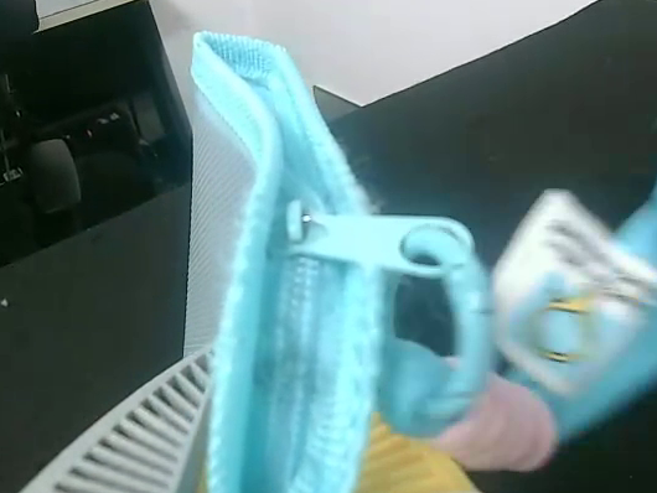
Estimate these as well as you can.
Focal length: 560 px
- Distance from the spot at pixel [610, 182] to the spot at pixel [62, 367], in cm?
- 32.8 cm
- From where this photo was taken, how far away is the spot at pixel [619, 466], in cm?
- 22.9 cm
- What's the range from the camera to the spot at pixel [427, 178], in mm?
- 367 mm
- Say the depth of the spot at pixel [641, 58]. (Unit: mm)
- 423 mm
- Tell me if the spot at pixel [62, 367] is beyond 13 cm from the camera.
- yes
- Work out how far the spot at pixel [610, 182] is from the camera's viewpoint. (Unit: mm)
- 341 mm
